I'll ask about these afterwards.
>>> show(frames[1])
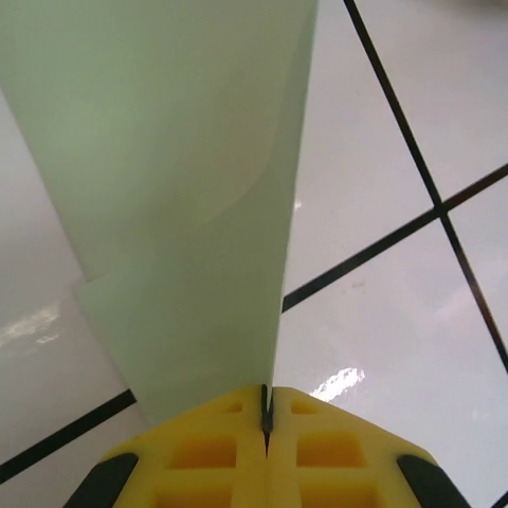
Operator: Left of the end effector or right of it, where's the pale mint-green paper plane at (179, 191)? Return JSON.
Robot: {"value": "left"}
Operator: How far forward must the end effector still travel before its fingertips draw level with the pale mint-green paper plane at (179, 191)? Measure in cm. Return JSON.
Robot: {"value_cm": 3.9}
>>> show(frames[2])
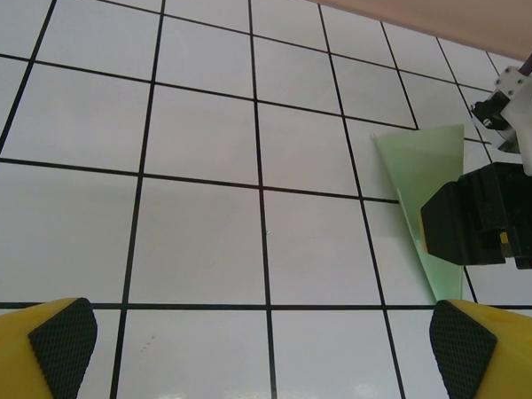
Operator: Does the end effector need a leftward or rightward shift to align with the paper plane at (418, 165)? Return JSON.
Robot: {"value": "right"}
